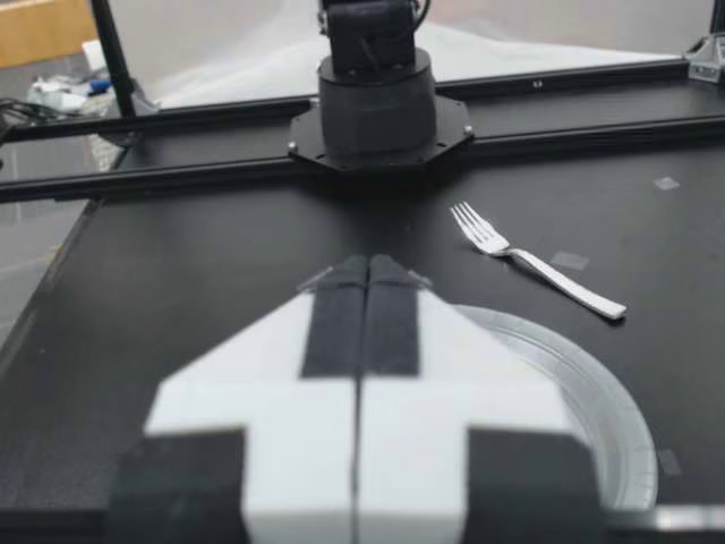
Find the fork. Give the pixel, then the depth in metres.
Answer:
(551, 273), 0.600 metres

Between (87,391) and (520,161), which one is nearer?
(87,391)

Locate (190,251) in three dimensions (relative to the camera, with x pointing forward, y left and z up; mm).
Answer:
(701, 163, 30)

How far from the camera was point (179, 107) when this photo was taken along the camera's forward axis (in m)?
1.04

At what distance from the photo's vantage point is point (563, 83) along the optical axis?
0.97 meters

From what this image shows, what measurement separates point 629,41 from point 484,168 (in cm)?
42.9

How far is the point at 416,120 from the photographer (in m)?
0.78

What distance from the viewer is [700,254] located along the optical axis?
613mm

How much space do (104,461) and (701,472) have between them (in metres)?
0.38

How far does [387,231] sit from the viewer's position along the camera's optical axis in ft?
2.27

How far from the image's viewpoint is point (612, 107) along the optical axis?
35.42 inches

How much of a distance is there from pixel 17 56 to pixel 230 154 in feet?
17.15

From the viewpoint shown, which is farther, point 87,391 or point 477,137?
point 477,137

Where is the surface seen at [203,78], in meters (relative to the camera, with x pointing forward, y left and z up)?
(1.082, 0.233, 0.305)

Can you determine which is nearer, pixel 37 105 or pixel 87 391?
pixel 87 391

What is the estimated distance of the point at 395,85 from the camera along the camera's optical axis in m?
0.75

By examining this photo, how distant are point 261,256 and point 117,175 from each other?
260mm

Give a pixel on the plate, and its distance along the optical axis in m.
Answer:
(600,418), 0.458 m

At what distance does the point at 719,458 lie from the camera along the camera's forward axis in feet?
1.42
